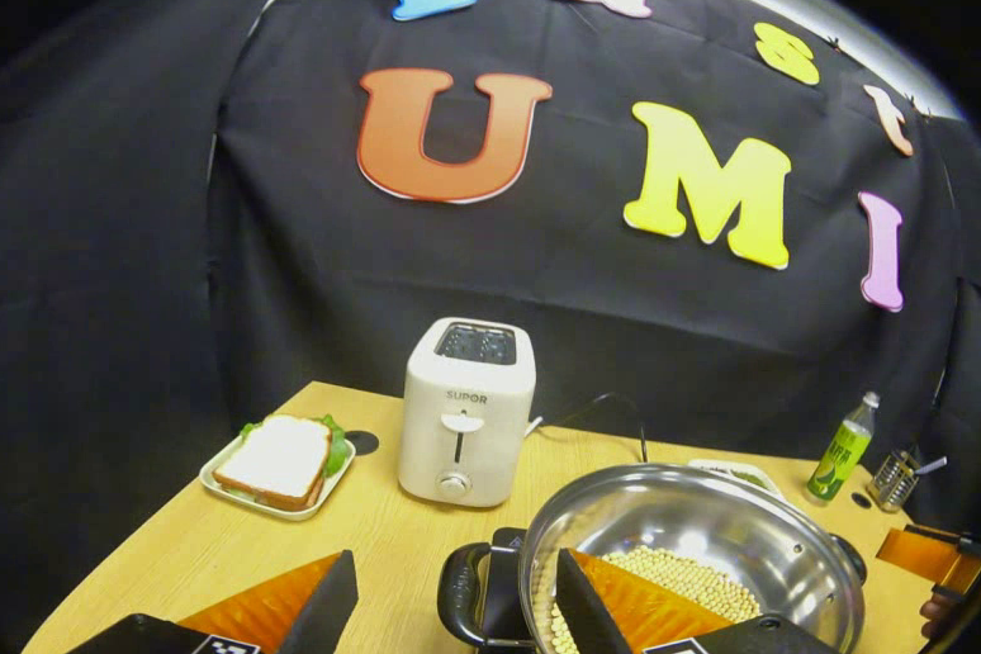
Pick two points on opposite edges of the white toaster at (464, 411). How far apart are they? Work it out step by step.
Actual size ~ 11.5 cm
Edge pixels: (404, 403), (528, 421)
Size in pixels = sqrt((528 - 404)**2 + (421 - 403)**2) = 125 px
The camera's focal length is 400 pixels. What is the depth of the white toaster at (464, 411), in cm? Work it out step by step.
Depth = focal length * actual size / size in pixels = 400 * 11.5 / 125 = 36.8 cm
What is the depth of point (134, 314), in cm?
45.4
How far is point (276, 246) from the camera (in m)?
0.590
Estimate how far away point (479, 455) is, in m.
0.375
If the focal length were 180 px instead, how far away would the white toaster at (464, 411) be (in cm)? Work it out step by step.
Depth = focal length * actual size / size in pixels = 180 * 11.5 / 125 = 16.6 cm
